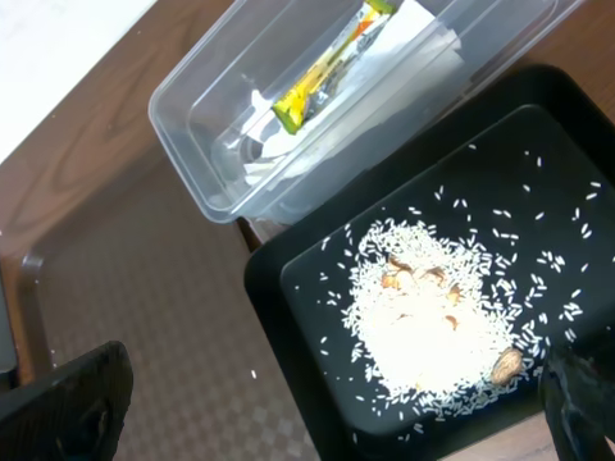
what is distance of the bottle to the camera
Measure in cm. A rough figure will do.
I can't spot any bottle.

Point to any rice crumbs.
(x=418, y=320)

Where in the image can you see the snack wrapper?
(x=328, y=65)

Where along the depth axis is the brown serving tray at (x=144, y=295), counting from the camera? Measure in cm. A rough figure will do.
43cm.

